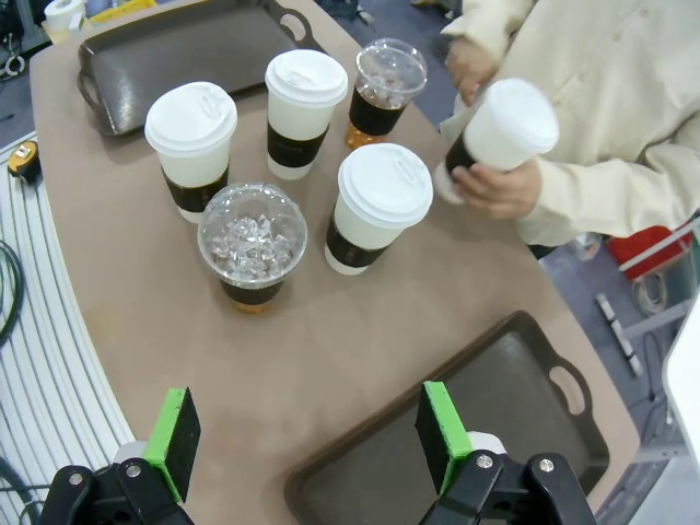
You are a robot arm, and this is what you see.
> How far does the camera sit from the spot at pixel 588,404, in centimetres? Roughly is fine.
The photo places the spot at pixel 588,404 at a depth of 47 centimetres.
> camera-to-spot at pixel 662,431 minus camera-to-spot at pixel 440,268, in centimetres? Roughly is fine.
Taking the spot at pixel 440,268 as the reference, the spot at pixel 662,431 is farther away by 109 centimetres.
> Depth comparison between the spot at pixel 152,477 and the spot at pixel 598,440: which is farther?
Comparing the spot at pixel 598,440 and the spot at pixel 152,477, the more distant object is the spot at pixel 598,440.
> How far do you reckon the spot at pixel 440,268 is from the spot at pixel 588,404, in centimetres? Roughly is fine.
The segment joining the spot at pixel 440,268 and the spot at pixel 588,404 has a length of 29 centimetres.
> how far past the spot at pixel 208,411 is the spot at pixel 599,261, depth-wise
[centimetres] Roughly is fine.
The difference in camera distance, the spot at pixel 599,261 minus the spot at pixel 208,411, is 153 centimetres.
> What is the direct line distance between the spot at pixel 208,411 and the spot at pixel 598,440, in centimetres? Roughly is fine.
The spot at pixel 208,411 and the spot at pixel 598,440 are 52 centimetres apart.
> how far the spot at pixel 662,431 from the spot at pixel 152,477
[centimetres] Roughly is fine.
The spot at pixel 662,431 and the spot at pixel 152,477 sit about 253 centimetres from each other.
